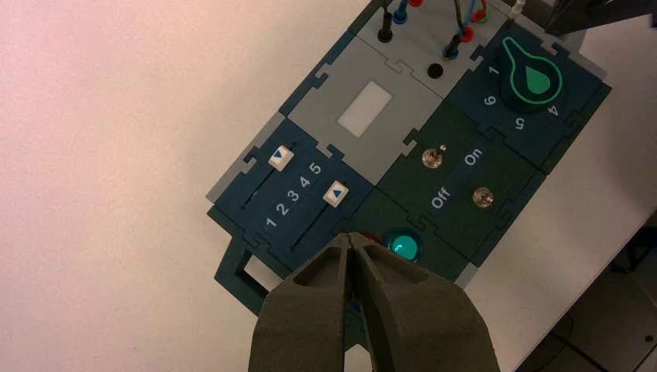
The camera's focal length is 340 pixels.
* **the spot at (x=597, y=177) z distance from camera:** 36.4 cm
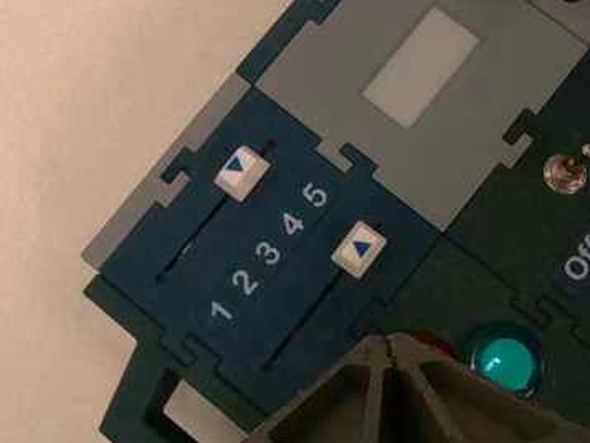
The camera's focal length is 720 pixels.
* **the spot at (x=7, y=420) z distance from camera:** 37.9 cm
